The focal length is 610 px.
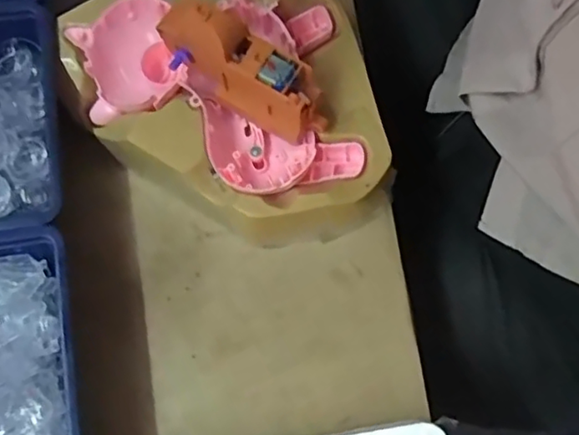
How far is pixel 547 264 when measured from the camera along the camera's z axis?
0.388 meters

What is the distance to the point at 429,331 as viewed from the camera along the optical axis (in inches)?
16.49

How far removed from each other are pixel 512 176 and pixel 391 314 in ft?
0.389

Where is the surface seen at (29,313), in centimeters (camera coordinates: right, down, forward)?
(-13.8, 5.1, 32.0)

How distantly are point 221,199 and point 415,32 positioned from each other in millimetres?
258

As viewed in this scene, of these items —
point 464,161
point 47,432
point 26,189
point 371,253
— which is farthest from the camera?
point 464,161

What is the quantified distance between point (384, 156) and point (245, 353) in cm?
14.1

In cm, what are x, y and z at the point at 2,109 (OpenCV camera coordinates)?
(-16.8, -6.3, 35.0)

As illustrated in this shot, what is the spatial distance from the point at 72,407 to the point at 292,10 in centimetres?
26.0

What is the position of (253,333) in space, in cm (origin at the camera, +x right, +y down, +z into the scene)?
(-2.2, 6.9, 36.3)

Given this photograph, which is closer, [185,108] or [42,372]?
[42,372]

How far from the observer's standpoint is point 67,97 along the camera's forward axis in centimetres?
36.6

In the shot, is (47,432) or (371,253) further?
(371,253)

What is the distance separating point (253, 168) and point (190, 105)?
0.169 ft

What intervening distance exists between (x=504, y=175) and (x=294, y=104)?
0.157m

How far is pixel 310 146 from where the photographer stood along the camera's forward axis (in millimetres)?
353

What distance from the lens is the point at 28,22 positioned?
0.366m

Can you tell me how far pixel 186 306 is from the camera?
14.42 inches

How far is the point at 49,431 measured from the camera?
30.0 centimetres

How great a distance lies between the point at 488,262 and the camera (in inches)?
16.58

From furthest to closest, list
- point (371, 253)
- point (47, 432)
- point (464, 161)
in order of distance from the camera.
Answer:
point (464, 161), point (371, 253), point (47, 432)

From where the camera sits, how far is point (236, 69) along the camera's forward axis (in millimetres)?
319

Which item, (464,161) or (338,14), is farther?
(464,161)
